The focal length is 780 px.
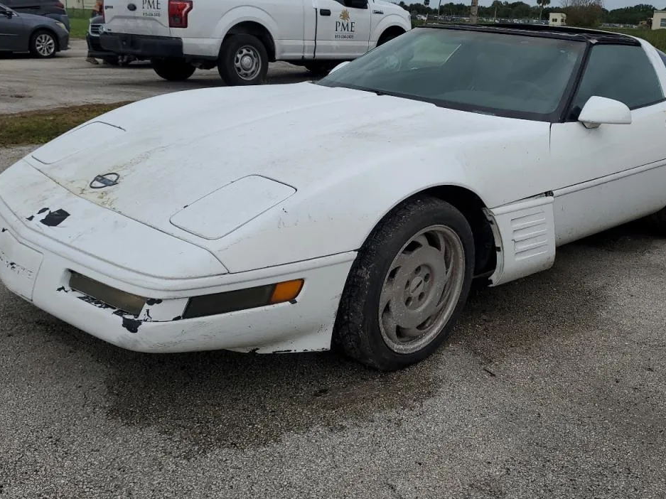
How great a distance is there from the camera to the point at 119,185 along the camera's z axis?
113 inches

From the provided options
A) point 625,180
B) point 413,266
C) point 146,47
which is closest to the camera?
point 413,266

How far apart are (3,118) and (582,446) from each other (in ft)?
22.6

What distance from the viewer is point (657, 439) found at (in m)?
2.64

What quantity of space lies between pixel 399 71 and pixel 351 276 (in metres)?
1.70

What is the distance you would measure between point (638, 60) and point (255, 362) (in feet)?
9.48

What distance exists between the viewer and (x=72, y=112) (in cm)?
821

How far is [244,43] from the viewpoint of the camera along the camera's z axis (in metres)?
10.3

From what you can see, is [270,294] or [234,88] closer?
[270,294]

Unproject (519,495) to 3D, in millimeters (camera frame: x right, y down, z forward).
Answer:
(556, 732, 2323)

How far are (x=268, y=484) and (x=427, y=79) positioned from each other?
90.6 inches

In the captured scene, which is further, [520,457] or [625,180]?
[625,180]

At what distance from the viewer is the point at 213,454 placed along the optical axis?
97.1 inches

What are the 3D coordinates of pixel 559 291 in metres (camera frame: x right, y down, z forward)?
(1.15, 0.21, 3.94)

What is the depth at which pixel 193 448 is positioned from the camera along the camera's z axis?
2.50m

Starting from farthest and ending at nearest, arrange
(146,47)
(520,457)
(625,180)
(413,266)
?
(146,47)
(625,180)
(413,266)
(520,457)

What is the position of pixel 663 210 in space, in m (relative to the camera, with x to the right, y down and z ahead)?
(2.01, -0.24, 4.66)

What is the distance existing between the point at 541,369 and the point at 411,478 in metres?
0.95

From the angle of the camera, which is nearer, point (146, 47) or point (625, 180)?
point (625, 180)

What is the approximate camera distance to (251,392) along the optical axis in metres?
2.85

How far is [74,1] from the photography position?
181 feet

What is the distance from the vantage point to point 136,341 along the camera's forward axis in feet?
8.05

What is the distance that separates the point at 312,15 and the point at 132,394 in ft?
29.5
